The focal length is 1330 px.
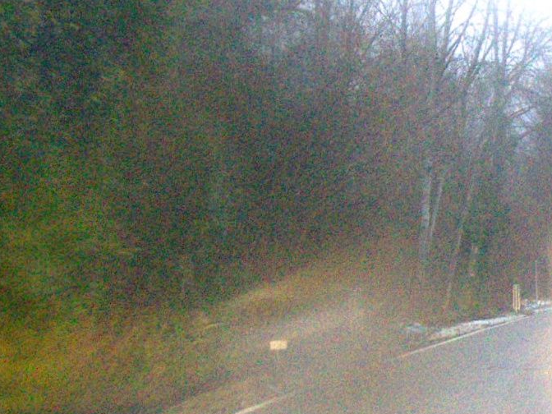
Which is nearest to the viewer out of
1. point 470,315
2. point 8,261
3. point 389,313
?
point 8,261

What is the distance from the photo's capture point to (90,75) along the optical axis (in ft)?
48.9

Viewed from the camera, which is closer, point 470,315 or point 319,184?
point 319,184

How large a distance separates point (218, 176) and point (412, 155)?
13.3 m

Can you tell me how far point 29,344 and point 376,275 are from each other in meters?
28.8

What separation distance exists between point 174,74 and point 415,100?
10042 mm

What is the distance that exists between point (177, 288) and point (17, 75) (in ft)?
30.8

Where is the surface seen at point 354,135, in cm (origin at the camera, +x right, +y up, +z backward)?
(158, 139, -2703)

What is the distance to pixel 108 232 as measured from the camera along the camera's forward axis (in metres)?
17.4

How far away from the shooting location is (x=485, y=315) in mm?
63029

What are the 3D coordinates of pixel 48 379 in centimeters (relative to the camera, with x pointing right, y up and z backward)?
(-301, -221, -1835)

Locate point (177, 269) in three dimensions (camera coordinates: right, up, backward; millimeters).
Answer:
(-1536, -948, -21351)

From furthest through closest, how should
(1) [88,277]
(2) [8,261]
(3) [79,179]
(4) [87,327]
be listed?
(4) [87,327] → (1) [88,277] → (3) [79,179] → (2) [8,261]

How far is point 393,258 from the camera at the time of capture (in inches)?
1695

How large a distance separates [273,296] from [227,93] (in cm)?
673

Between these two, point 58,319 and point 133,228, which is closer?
point 58,319

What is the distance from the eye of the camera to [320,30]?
27.3 metres

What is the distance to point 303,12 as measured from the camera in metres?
27.5

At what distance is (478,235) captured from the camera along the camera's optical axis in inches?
2324

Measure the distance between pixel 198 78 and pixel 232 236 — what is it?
5.87 metres

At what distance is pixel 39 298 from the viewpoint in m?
14.9

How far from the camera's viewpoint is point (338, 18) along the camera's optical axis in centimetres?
2726
